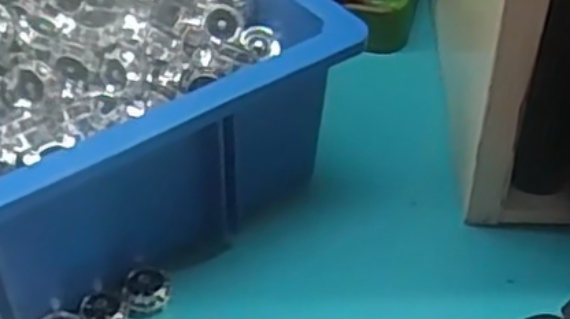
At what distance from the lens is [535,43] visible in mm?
425

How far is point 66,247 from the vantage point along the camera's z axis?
0.425 m

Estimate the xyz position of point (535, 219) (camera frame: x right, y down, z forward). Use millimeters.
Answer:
(147, 35, 495)

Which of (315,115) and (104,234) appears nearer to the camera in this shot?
(104,234)

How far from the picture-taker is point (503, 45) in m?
0.426

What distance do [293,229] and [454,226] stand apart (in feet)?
0.322

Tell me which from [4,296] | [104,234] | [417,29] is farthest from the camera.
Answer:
[417,29]

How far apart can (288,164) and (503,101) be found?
136mm

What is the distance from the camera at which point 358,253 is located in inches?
19.67

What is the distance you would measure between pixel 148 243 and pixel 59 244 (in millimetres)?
71

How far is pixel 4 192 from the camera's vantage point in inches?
14.59

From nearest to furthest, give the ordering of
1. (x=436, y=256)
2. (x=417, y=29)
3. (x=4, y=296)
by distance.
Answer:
(x=4, y=296) → (x=436, y=256) → (x=417, y=29)

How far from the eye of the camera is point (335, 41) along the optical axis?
18.22 inches

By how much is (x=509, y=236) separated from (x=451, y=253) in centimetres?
3.7

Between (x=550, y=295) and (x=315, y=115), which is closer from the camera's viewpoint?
(x=550, y=295)

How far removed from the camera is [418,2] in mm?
700

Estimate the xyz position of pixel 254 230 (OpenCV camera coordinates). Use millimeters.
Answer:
(-18, 42, 499)

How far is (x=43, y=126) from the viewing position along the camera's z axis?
422 mm

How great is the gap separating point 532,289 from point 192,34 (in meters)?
0.244

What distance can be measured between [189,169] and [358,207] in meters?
0.127

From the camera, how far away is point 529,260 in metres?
0.482

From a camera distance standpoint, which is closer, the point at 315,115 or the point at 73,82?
the point at 73,82

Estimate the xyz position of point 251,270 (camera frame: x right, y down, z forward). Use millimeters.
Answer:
(-19, 63, 482)
